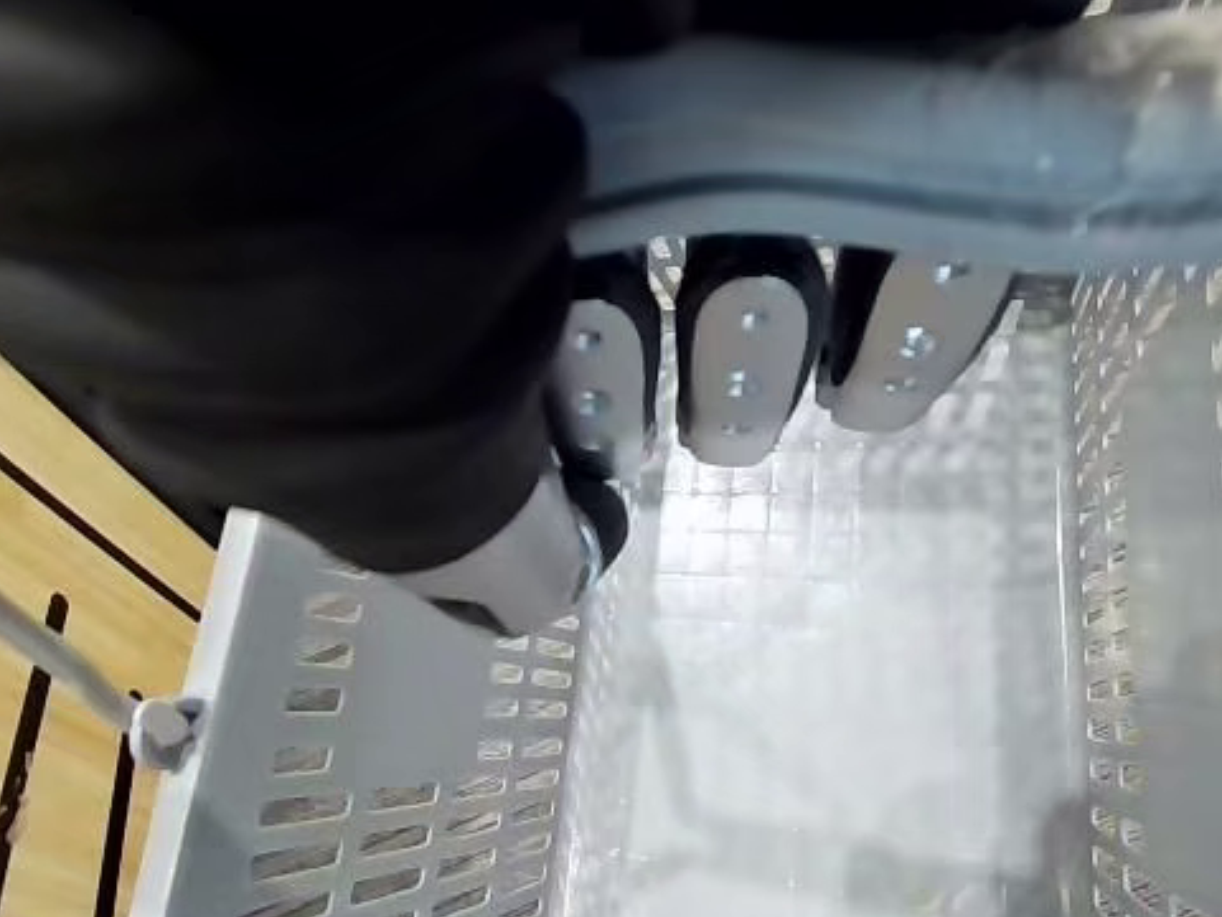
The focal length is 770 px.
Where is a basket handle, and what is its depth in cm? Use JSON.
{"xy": [1025, 118], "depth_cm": 5.7}
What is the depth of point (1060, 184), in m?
0.059
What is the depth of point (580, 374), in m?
0.092
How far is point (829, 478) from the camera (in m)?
0.339
